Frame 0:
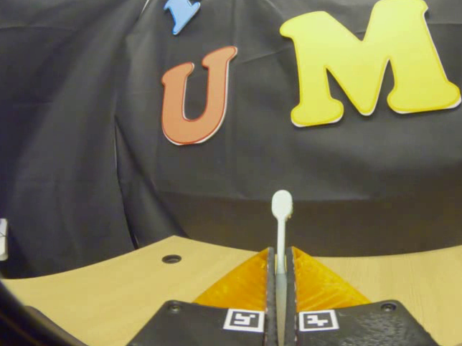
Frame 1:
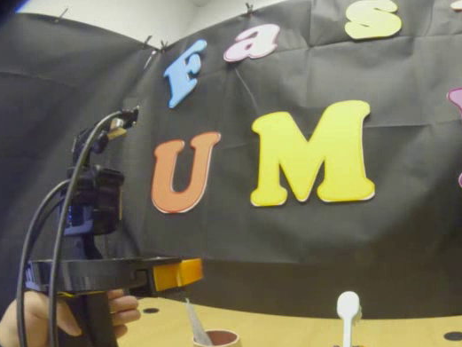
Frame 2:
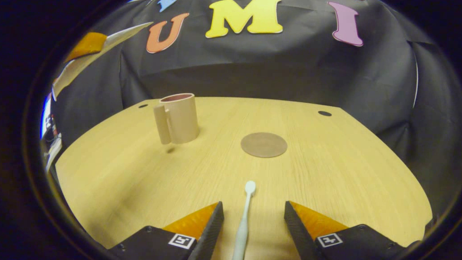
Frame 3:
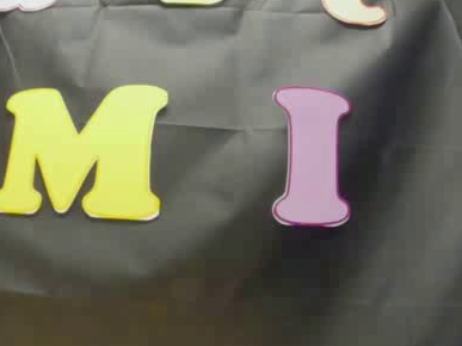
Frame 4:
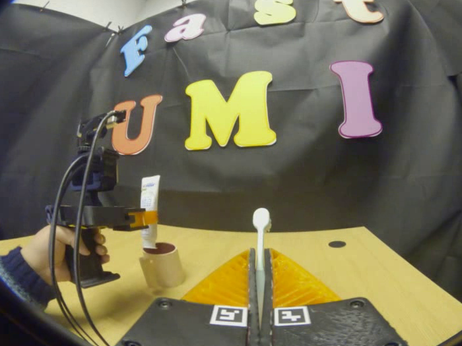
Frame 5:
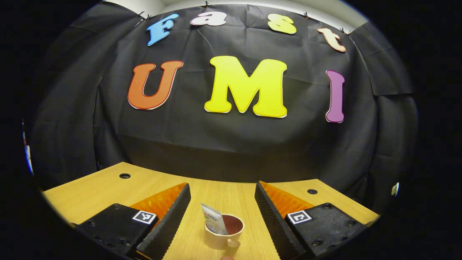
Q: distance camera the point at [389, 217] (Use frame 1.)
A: around 56.8 cm
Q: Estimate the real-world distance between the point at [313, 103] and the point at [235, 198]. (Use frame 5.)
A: around 54.3 cm
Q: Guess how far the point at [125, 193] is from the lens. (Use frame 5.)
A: around 28.5 cm
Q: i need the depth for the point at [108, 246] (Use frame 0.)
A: around 96.0 cm
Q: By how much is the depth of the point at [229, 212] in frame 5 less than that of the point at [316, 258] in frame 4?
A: 15.2 cm
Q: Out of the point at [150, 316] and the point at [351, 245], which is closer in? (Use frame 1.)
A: the point at [351, 245]
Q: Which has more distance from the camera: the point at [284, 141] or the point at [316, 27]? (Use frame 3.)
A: the point at [316, 27]
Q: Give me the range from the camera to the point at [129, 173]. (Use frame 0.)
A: around 94.4 cm
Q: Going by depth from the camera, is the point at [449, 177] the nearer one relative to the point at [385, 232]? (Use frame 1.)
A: yes
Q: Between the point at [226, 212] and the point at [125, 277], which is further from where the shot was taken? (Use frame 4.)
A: the point at [226, 212]
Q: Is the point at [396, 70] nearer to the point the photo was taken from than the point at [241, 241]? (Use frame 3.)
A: no
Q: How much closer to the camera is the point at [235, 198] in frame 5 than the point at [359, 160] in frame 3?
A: 29.6 cm
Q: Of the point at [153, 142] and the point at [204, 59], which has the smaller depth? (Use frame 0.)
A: the point at [204, 59]
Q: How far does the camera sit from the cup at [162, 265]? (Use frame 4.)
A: around 37.2 cm
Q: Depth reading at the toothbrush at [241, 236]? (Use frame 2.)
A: around 10.4 cm
